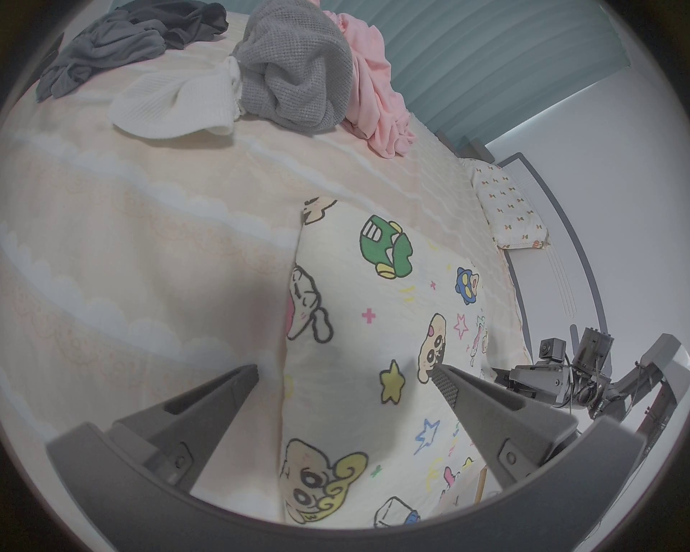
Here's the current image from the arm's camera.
(1) how far away is the point at <252, 234> from the camera in this shot
Round it. Tell me briefly.
Solution: 4 inches or so.
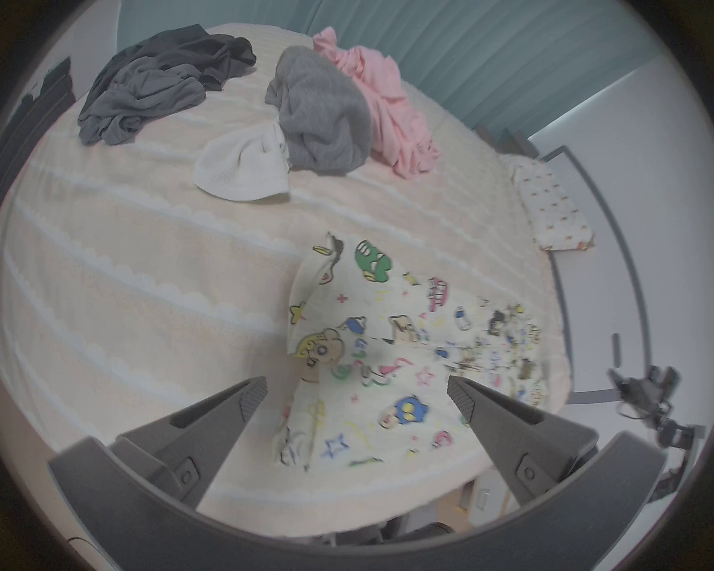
(2) how far away is the point at <325, 355> from the camera in this shot
Round it. Tell me briefly.
Solution: 6 inches or so.
